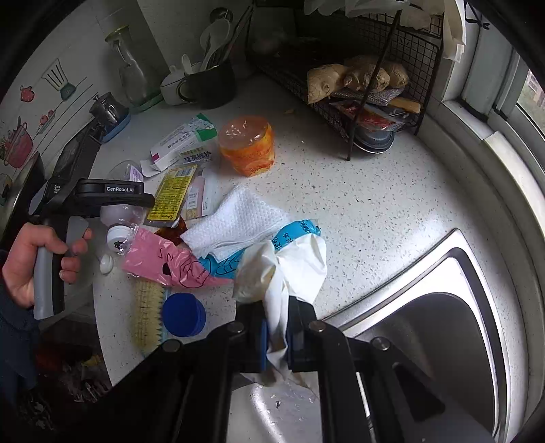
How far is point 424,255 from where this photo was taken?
0.193 m

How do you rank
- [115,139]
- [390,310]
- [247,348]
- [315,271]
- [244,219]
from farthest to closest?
[115,139]
[244,219]
[390,310]
[315,271]
[247,348]

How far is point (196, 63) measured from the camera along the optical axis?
28.0 cm

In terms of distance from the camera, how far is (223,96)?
1.117ft

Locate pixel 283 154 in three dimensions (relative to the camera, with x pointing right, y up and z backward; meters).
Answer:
(0.013, 0.108, -0.275)

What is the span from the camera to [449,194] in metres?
0.220

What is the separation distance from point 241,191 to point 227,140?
0.212 ft

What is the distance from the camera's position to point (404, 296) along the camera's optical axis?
0.176m

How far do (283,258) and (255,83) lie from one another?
44.0 centimetres

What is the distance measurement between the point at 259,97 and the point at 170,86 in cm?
21.2

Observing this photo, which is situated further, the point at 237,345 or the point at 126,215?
the point at 126,215

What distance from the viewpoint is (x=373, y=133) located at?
0.218 metres

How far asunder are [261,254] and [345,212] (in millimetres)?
153

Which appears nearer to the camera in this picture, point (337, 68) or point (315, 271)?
point (315, 271)

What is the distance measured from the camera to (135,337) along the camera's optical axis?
6.61 inches

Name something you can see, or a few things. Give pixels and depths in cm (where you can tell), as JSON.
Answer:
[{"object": "bottle", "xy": [123, 213], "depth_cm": 21.9}, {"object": "blue cap", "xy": [184, 315], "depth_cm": 17.8}, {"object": "steel sink", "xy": [477, 273]}, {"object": "pink wrapper", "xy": [160, 262], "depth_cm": 19.7}, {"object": "wire rack", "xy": [375, 68]}, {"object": "crumpled white glove", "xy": [293, 269], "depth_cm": 11.1}]

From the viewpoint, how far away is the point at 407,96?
0.220 meters

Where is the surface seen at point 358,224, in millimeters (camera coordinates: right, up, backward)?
(96, 9, -223)
